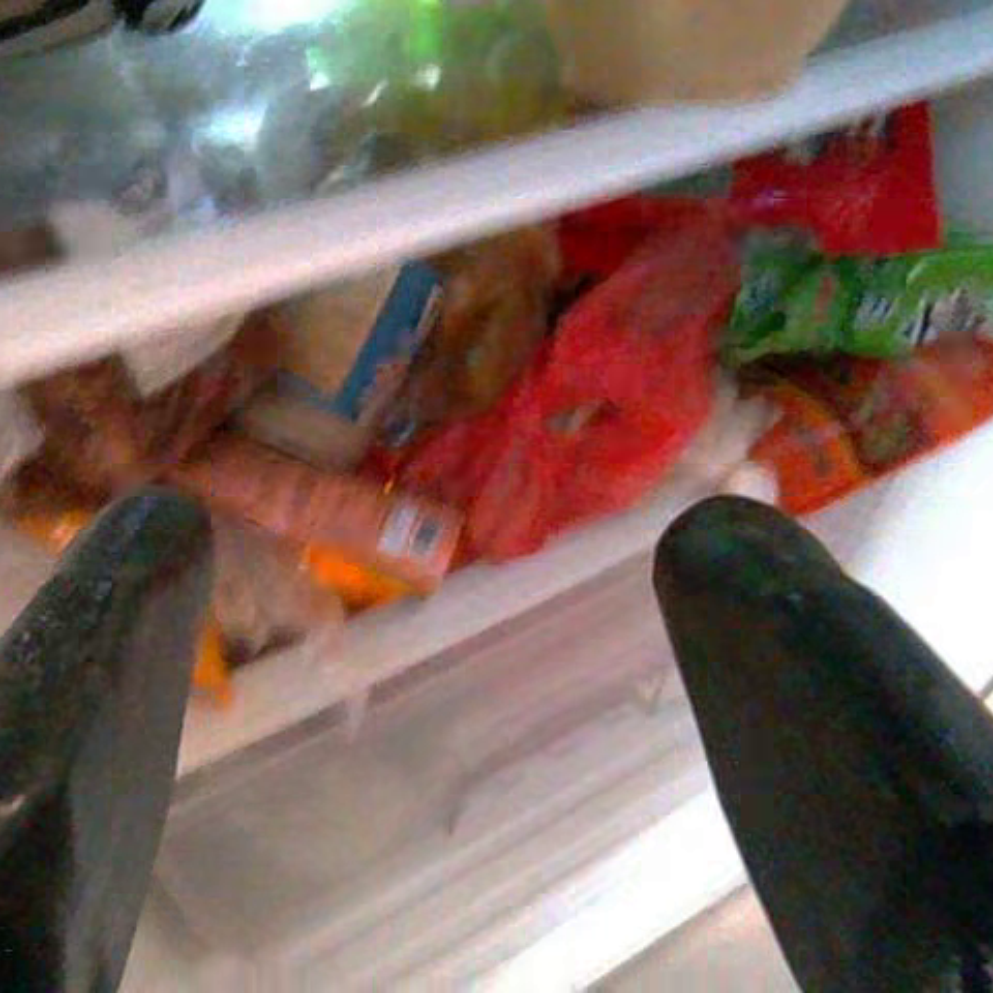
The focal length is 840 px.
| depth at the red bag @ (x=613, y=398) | 38.6 centimetres |
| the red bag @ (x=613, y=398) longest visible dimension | 17.0 centimetres |
